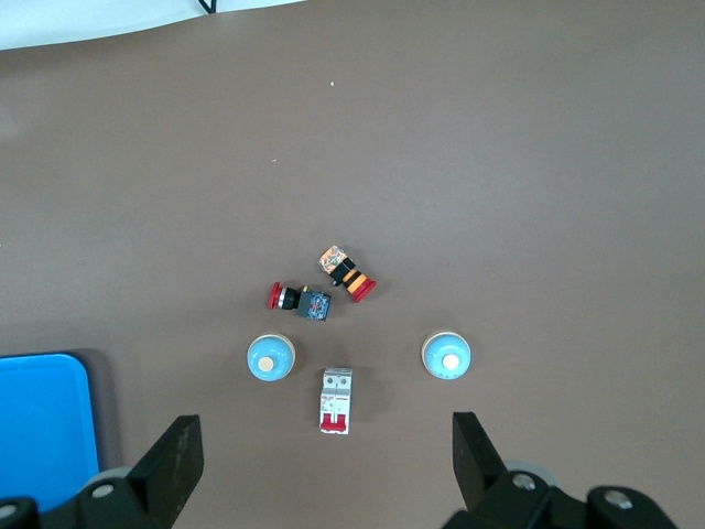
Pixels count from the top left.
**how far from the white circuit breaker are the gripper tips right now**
Approximately 39.3cm

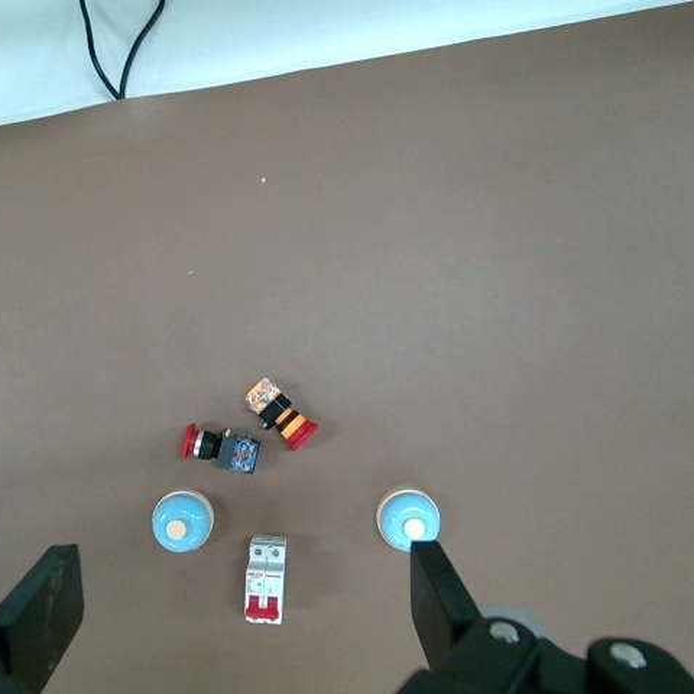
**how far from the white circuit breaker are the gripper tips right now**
Approximately 41.6cm

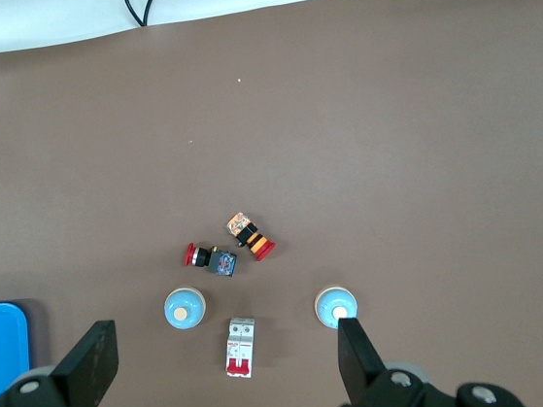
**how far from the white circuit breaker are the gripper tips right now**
Approximately 42.0cm

